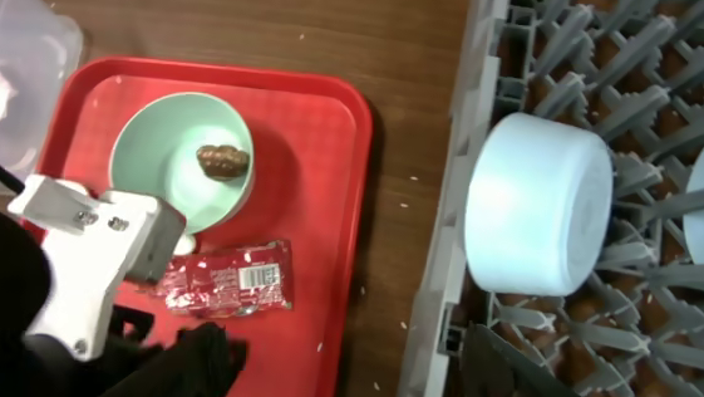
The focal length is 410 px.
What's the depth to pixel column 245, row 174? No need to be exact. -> Approx. 343 mm
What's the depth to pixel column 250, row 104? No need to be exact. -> Approx. 377 mm
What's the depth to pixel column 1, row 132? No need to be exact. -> Approx. 341 mm
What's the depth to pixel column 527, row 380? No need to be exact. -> Approx. 67 mm
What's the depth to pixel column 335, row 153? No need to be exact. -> Approx. 362 mm
